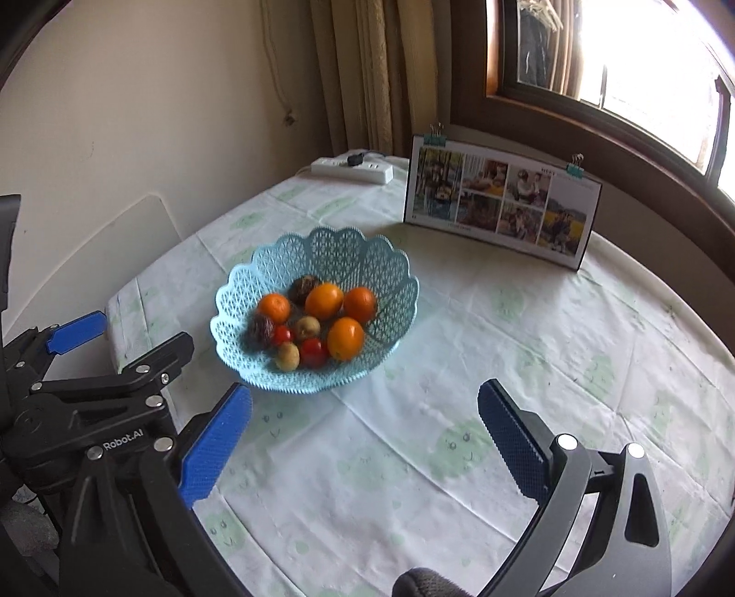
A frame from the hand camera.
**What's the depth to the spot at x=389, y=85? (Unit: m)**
The spot at x=389, y=85 sits about 0.625 metres away.

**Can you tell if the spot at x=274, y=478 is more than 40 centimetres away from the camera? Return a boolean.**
false

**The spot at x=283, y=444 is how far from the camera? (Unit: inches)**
That's 9.0 inches.

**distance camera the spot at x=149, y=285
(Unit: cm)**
It's about 39.8 centimetres away.

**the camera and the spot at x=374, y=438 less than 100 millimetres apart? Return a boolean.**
false

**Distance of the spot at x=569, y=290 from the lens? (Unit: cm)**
32.1 centimetres, roughly.

